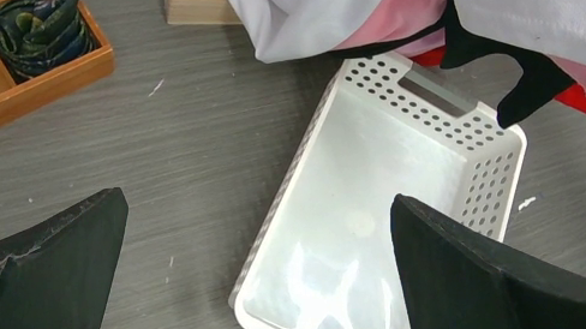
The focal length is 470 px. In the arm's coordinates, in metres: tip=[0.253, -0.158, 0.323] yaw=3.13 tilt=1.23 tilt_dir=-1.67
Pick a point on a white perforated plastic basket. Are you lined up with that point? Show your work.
White perforated plastic basket: pixel (318, 292)
Going straight down, the gripper lands at: (177, 273)
Gap right in the image ≈ 0.137 m
Gap up in the image ≈ -0.013 m
Image right, in the arm's axes = (cos(yaw), sin(yaw)) = (cos(3.13), sin(3.13)) = (-1.000, 0.012)
Image up, in the arm's axes = (-sin(yaw), cos(yaw)) = (-0.012, -1.000)
Move = gap right · image right + gap up · image up = 0.137 · (-1.000, 0.012) + (-0.013) · (-0.012, -1.000) = (-0.137, 0.015) m
New position = tip + move = (0.253, -0.158) + (-0.137, 0.015) = (0.116, -0.143) m
Length of the move = √((-0.137)² + 0.015²) = 0.138 m
Lined up (within 0.02 m)? 0.138 ≥ 0.02, so no
